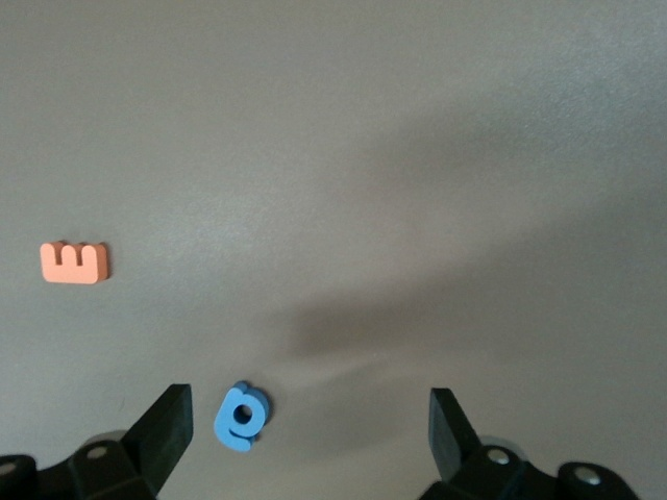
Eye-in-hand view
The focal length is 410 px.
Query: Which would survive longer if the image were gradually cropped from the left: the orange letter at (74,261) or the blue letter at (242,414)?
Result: the blue letter
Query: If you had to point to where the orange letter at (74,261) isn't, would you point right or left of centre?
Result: right
